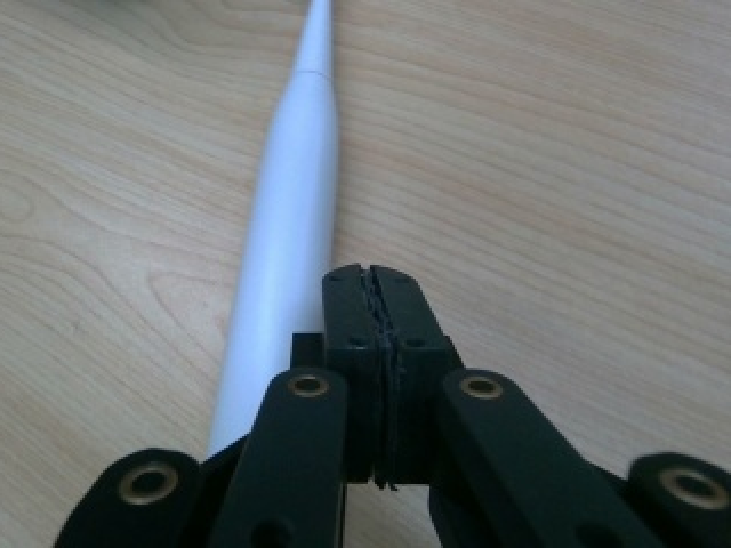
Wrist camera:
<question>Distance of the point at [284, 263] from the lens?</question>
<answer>about 13.3 centimeters</answer>
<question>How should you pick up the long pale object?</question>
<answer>Grip gently across its thicker middle part.</answer>
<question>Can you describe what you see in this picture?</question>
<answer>A long, smooth, pale object with a tapered tip lies on a light wood-grain surface, with my black gripper jaws in front of it.</answer>
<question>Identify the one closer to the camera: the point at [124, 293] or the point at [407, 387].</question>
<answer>the point at [407, 387]</answer>
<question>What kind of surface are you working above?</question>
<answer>It is a light surface with a wood-grain pattern.</answer>
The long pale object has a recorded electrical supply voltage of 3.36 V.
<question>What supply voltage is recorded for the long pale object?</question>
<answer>3.36 V</answer>
